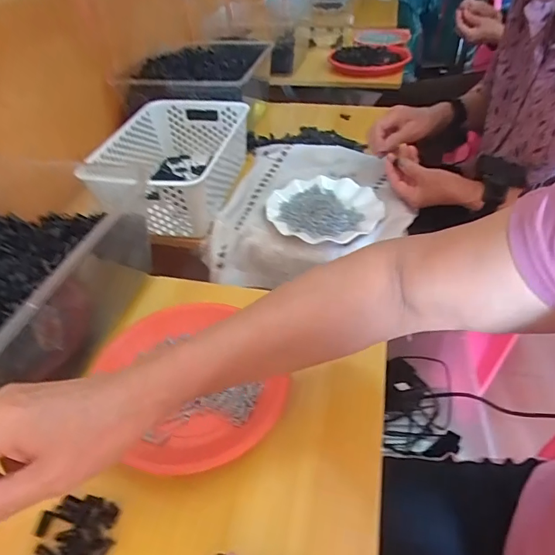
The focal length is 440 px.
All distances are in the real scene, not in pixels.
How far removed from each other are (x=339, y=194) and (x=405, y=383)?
348 mm

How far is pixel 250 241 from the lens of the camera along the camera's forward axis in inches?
26.72

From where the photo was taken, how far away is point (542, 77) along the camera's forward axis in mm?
633

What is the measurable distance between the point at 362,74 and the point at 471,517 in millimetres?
1110

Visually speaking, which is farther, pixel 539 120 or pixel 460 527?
pixel 539 120

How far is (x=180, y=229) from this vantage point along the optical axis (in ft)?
2.290

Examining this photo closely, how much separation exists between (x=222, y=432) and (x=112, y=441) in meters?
0.171

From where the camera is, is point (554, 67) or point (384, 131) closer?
point (554, 67)

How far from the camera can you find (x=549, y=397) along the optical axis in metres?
0.909

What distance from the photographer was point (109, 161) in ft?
2.400

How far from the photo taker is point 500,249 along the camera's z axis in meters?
0.297

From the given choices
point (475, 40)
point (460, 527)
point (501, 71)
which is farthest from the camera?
point (475, 40)

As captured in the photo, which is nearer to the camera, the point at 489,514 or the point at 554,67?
the point at 489,514

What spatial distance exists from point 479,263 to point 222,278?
432mm

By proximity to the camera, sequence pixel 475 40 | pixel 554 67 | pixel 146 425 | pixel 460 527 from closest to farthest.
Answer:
pixel 146 425, pixel 460 527, pixel 554 67, pixel 475 40

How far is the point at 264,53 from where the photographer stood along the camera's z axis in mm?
1118

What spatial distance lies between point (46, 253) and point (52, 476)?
14.22 inches

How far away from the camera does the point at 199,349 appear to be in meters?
0.305

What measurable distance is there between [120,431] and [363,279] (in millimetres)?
203

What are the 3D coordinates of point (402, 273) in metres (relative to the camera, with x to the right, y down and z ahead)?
(0.098, -0.003, 0.343)

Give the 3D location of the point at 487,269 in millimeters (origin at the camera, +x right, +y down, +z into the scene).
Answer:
(145, -6, 302)

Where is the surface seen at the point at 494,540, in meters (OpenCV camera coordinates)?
(0.218, 0.264, 0.440)

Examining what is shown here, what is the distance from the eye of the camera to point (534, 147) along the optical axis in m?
0.657
